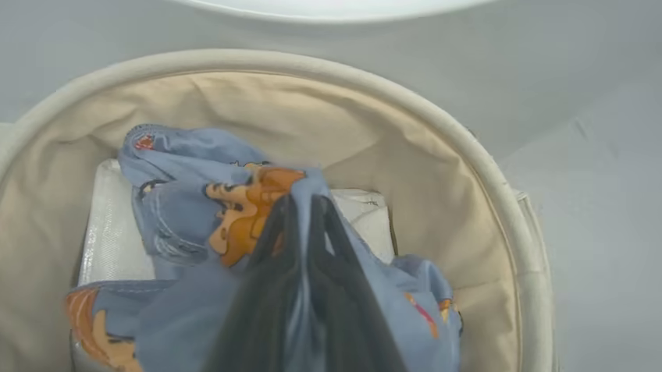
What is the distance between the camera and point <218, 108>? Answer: 10.6 inches.
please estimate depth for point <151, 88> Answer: 9.5 inches.
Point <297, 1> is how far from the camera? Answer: 9.1 inches.
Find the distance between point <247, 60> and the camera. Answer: 9.8 inches.
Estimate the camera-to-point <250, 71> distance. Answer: 10.1 inches.
